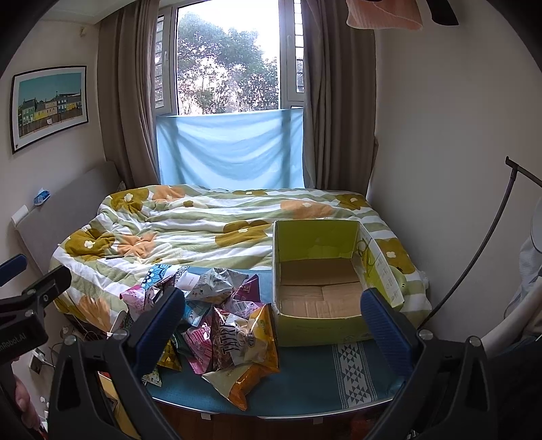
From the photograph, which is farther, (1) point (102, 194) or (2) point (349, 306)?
(1) point (102, 194)

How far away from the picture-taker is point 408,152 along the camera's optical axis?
0.92 m

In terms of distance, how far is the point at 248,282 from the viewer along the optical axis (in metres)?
0.42

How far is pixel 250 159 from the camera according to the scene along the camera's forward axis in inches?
62.27

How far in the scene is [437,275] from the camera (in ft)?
2.40

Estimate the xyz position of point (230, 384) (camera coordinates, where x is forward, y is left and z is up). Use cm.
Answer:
(26.9, 6.8, -25.3)

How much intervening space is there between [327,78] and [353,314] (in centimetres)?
136.5

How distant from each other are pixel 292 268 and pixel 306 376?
0.992ft

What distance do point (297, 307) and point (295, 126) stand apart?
55.18 inches

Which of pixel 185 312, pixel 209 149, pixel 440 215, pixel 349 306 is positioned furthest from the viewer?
pixel 209 149

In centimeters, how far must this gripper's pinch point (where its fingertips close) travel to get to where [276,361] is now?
24.3

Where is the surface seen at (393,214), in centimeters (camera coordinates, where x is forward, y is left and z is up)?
(114.9, -76.9, 10.3)

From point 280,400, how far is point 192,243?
834 mm

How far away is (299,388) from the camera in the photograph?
300mm

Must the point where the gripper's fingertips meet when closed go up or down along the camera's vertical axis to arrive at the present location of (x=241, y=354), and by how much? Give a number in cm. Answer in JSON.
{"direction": "down", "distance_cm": 16.4}

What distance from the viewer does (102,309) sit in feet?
2.05

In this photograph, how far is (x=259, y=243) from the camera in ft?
3.04

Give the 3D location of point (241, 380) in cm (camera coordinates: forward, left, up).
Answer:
(27.5, 5.0, -24.5)

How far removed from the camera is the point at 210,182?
165.3 centimetres

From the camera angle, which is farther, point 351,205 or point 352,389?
point 351,205

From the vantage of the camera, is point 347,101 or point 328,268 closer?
point 328,268

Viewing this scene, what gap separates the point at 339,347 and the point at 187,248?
800 mm

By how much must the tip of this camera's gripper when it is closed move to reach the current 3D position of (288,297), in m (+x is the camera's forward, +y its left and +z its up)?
(0.352, -0.038, -0.123)

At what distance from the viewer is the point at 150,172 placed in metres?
1.39

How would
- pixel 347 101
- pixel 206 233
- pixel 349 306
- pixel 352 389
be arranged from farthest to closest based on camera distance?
pixel 347 101 → pixel 206 233 → pixel 349 306 → pixel 352 389

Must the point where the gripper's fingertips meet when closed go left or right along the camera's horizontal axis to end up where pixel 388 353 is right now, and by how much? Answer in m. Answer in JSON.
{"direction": "right", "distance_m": 0.053}

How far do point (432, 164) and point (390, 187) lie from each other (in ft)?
1.40
